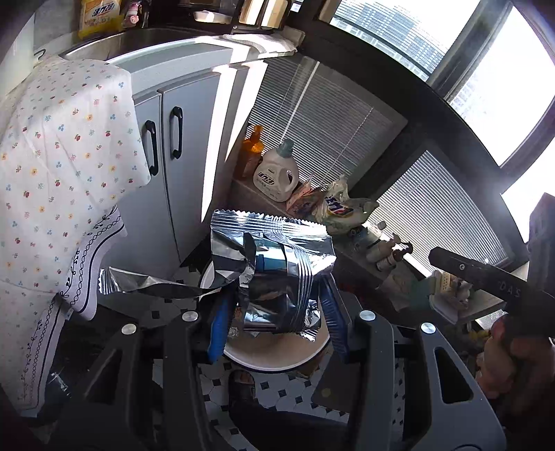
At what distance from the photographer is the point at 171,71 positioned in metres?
0.221

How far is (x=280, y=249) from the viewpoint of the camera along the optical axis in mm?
104

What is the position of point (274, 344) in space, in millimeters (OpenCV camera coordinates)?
(-6, 287, 444)

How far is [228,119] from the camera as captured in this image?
49.1 cm

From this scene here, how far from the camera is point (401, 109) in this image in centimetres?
48.0

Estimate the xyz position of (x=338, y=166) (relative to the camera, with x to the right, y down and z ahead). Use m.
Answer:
(0.225, -0.206, 0.738)

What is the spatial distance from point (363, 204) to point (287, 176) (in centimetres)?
29.1

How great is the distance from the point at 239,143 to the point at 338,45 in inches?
17.63

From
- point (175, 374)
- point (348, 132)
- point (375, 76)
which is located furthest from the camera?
point (348, 132)

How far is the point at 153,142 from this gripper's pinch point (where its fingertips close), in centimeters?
30.6

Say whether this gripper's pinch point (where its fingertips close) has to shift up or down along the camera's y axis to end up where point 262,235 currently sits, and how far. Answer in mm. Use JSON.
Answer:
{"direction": "up", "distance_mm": 28}

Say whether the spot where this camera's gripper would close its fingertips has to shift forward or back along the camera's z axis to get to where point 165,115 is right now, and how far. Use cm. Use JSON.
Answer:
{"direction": "forward", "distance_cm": 16.4}

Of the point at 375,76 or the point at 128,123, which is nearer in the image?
the point at 128,123

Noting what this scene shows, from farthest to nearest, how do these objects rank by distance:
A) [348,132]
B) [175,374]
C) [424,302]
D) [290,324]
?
[424,302], [348,132], [290,324], [175,374]

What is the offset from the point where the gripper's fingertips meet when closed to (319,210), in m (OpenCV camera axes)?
(0.155, -0.079, 0.642)

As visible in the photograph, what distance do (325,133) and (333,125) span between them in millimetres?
44

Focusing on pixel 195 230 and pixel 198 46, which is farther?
pixel 195 230

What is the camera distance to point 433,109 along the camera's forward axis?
41.8 centimetres

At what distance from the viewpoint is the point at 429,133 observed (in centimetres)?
47.6

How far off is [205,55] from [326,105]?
457 millimetres

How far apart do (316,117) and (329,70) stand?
17.2 centimetres

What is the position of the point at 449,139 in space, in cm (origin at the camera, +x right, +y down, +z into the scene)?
(51.6, -24.7, 44.5)

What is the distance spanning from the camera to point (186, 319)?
2.77 inches

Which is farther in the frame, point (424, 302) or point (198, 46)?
point (424, 302)

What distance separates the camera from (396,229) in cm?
78.1

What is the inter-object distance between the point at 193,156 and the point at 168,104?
191 mm

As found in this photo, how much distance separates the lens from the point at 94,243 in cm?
27.0
